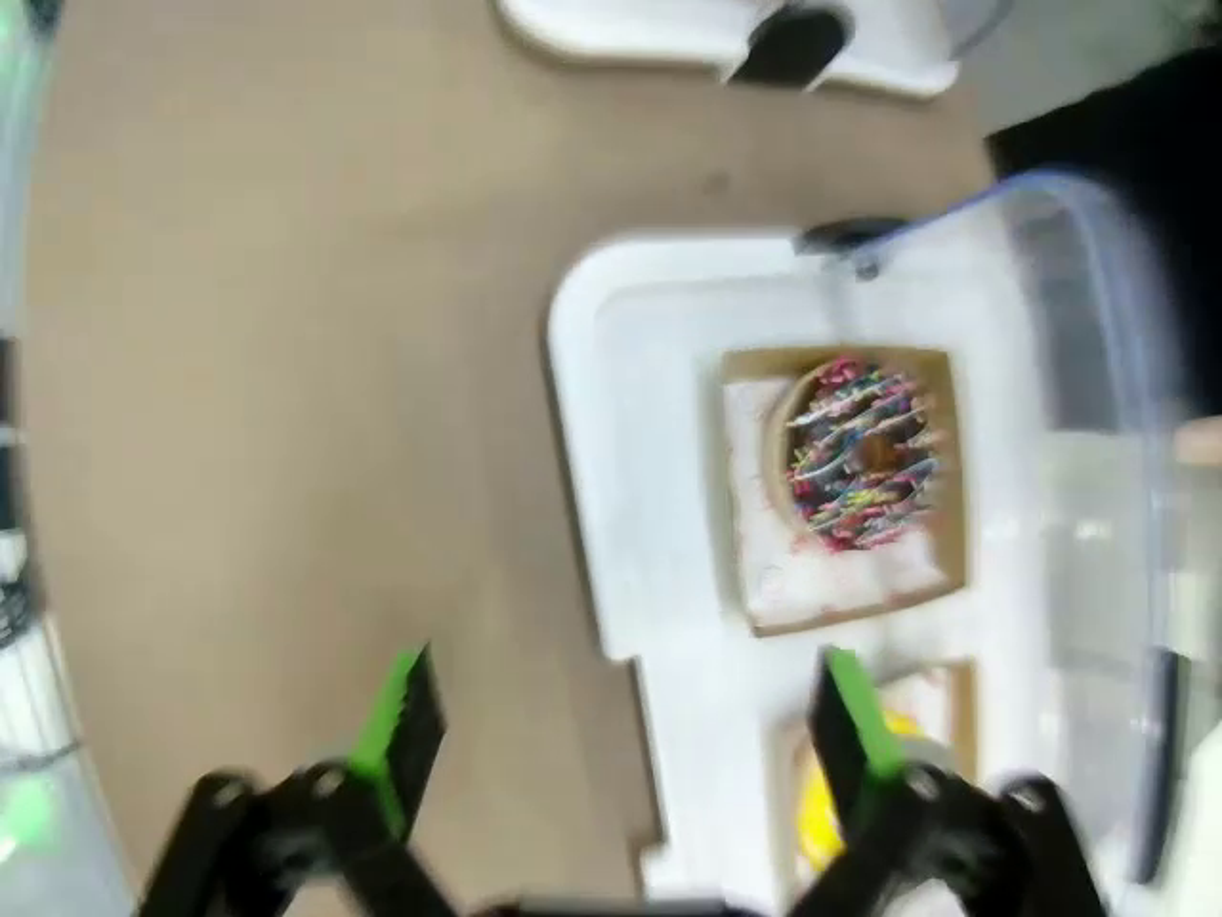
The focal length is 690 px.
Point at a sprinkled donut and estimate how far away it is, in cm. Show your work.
Location: (863, 467)
Edges: (862, 362), (862, 549)
Size in the image = 549 - 362 = 187 px
True size ≈ 9.0 cm
Depth = focal length · true size / size in the image = 690 · 9.0 / 187 = 33.2 cm
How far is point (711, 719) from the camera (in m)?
0.319
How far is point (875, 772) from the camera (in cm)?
9.5
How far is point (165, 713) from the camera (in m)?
0.248
